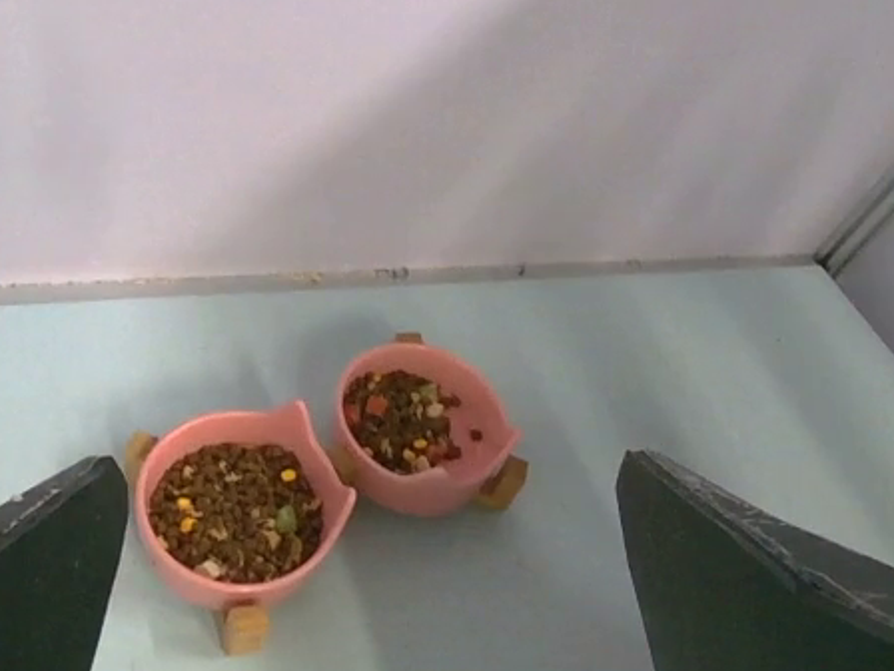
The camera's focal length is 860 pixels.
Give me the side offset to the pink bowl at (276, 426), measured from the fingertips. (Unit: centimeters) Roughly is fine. left 7 cm
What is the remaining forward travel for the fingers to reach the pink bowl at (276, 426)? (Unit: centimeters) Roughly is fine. 26 cm
